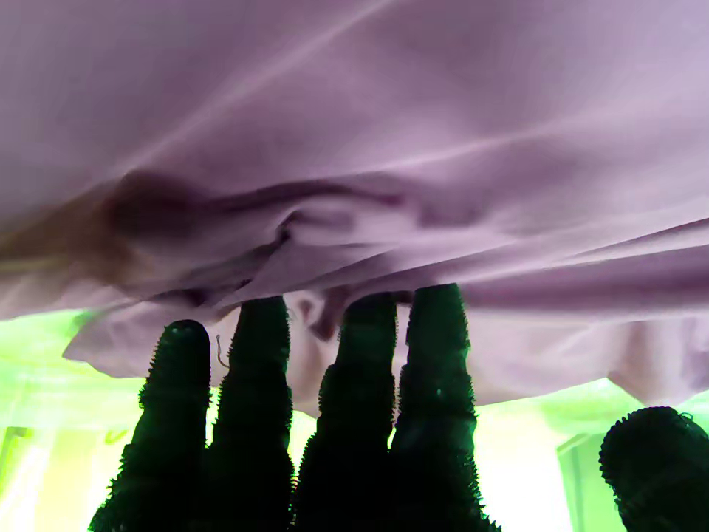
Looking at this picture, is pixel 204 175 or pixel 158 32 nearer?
pixel 158 32

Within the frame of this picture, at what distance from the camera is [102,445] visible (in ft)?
1.208

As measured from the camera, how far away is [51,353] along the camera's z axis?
184mm

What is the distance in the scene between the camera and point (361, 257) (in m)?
0.112

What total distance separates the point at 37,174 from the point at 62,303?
6.1cm

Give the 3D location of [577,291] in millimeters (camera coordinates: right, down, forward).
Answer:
(70, 8, 133)

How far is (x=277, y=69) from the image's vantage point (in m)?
0.077

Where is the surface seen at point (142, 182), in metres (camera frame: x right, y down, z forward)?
(-0.053, -0.021, 0.098)

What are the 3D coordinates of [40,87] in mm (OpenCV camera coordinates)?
(-63, -36, 75)

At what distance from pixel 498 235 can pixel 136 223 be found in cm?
9.7

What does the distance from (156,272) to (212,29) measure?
7.5 centimetres

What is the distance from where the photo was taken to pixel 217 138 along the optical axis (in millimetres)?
88

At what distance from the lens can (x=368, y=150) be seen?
0.092 metres

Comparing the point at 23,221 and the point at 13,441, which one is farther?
the point at 13,441

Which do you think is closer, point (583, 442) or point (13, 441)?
point (13, 441)

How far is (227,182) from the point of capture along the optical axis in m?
0.098

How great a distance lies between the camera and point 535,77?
0.079 meters

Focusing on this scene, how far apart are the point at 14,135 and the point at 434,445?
11.4 cm

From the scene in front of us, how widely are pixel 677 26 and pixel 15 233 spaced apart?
0.160 metres

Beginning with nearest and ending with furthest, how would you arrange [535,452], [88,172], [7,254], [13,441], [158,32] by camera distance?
[158,32] → [88,172] → [7,254] → [13,441] → [535,452]

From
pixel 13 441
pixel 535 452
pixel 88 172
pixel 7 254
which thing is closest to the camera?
pixel 88 172

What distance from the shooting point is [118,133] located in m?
0.085
